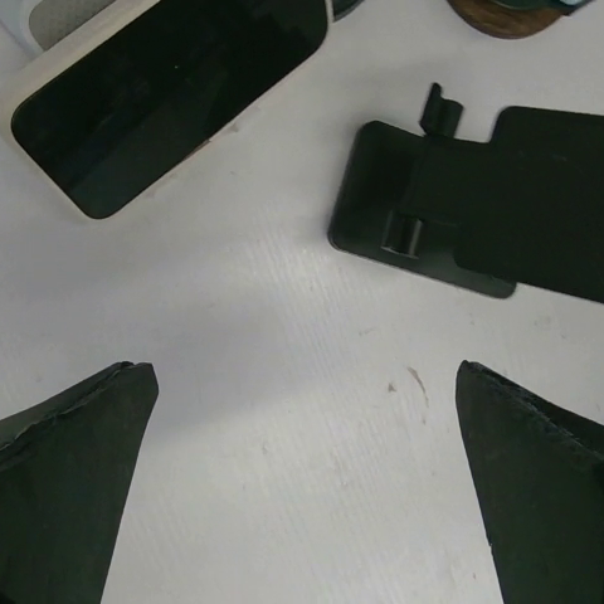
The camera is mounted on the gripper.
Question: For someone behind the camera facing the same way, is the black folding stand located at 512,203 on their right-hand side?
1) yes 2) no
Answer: 1

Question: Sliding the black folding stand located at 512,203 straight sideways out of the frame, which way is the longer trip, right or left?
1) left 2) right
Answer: 1

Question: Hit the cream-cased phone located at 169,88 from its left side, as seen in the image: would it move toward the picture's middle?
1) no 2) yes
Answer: 2

